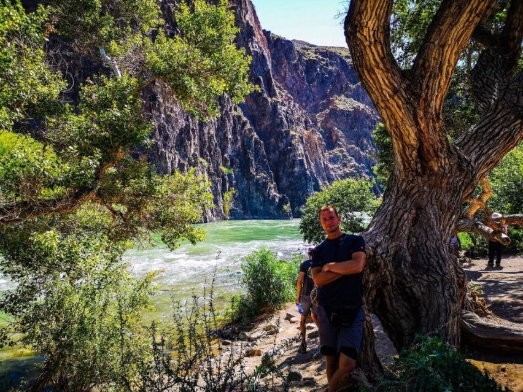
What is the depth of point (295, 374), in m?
4.22
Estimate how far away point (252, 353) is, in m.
6.29
